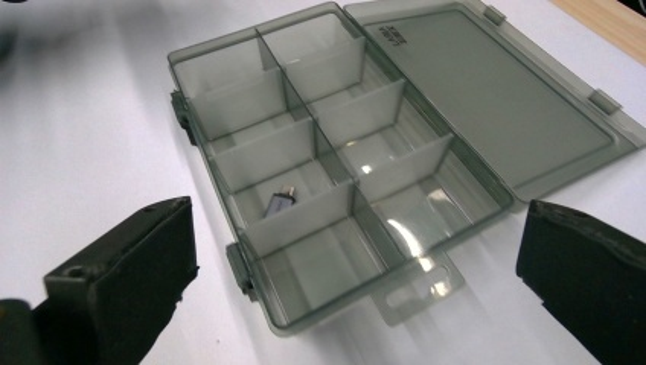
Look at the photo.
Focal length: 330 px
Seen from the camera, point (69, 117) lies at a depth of 26 cm.
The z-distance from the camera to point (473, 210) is 20 cm.
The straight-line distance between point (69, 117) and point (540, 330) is 35 cm.
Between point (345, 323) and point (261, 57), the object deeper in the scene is point (261, 57).
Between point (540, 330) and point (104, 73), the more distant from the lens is point (104, 73).
